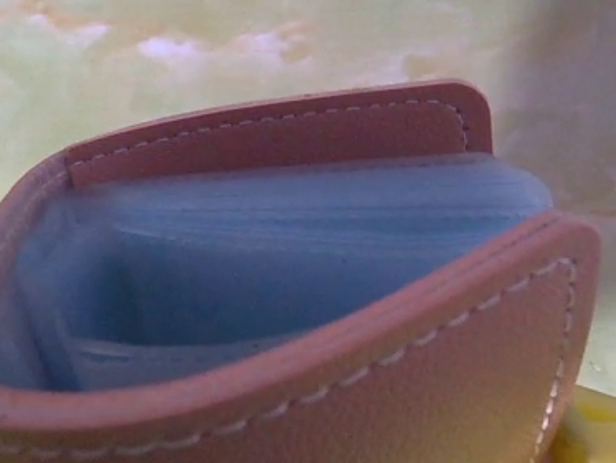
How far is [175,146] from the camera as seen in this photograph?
0.086 m

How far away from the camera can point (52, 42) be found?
155mm

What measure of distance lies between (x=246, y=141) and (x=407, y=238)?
2.4cm

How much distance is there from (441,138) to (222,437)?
0.164ft

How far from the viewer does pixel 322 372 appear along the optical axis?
0.048 metres

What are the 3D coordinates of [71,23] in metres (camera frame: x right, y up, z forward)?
(-0.058, 0.051, 0.154)

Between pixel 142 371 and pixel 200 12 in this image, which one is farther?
pixel 200 12

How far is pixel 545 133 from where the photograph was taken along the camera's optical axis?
141mm

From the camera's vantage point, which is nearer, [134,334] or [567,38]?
[134,334]

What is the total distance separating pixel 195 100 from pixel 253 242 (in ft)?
0.264

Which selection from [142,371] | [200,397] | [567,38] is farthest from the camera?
[567,38]

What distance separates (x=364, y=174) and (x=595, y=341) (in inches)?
3.56

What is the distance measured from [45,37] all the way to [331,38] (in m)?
0.072

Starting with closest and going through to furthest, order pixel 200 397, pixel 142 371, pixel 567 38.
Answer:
pixel 200 397 → pixel 142 371 → pixel 567 38

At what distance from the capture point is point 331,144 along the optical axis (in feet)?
0.269

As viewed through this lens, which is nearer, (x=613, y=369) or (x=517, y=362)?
(x=517, y=362)

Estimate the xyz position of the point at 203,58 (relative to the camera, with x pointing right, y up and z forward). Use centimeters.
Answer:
(-2.5, 4.1, 15.0)

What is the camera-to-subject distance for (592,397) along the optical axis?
87 mm

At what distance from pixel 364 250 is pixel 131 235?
30mm

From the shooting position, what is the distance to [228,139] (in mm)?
85

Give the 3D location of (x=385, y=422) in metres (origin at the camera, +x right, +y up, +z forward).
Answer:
(0.006, -0.015, 0.054)

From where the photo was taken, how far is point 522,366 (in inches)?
2.48

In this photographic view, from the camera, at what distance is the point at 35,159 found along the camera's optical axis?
0.159 m
